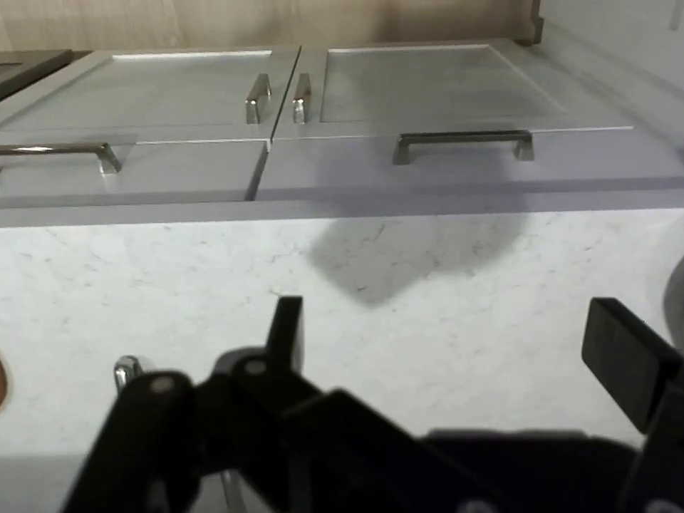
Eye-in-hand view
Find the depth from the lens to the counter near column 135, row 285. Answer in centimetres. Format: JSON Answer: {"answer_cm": 45.4}
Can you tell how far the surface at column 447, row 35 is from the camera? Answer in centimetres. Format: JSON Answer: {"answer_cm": 119.6}
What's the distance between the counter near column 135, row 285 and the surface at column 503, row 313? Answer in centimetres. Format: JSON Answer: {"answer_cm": 32.7}
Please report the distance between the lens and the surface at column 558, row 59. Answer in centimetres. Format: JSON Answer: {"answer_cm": 95.6}
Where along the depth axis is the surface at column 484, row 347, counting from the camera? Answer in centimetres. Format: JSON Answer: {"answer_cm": 49.5}
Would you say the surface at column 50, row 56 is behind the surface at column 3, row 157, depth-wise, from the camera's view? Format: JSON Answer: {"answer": true}
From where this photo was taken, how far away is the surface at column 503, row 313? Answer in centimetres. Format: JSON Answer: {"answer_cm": 47.2}
